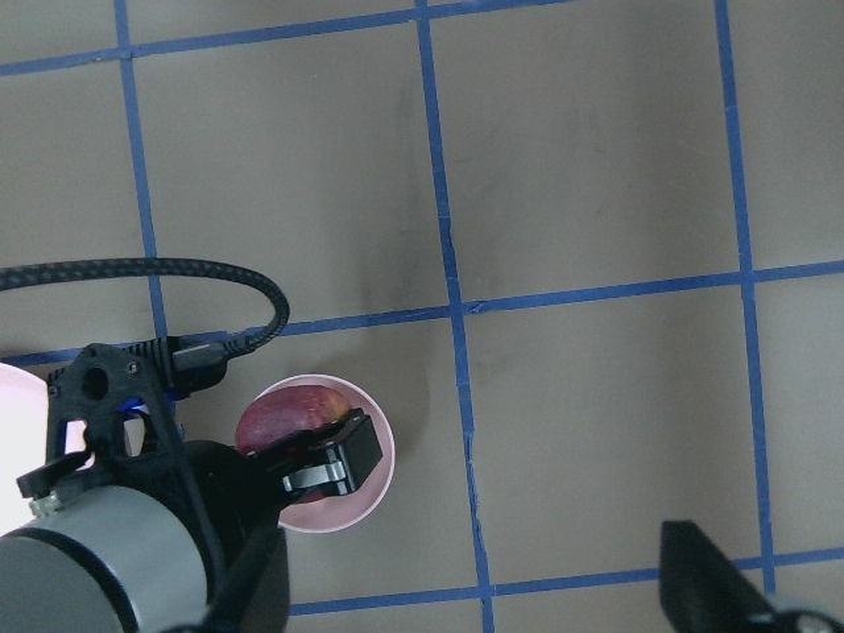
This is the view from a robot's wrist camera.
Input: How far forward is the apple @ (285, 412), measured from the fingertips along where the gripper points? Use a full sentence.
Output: The remaining forward travel before the fingers are even with the apple @ (285, 412) is 9.7in.
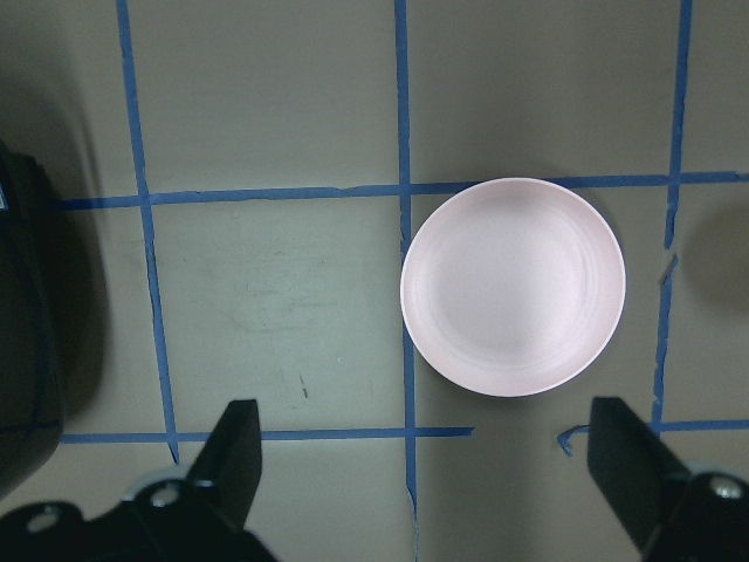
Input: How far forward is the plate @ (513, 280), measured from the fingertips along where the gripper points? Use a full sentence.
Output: The remaining forward travel before the fingers are even with the plate @ (513, 280) is 13.8in.
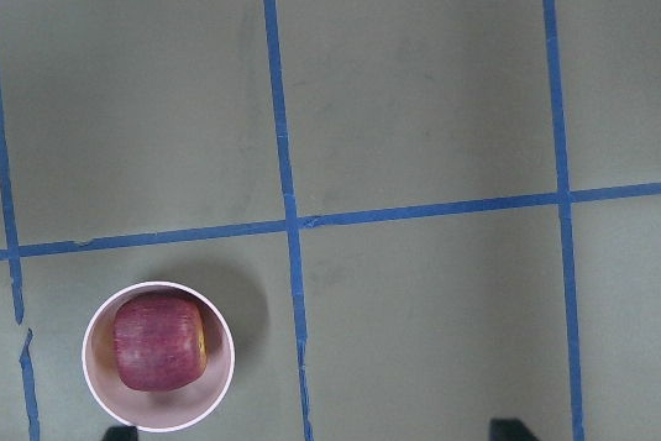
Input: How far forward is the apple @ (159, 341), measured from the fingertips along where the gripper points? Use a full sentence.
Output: The remaining forward travel before the fingers are even with the apple @ (159, 341) is 11.1in.
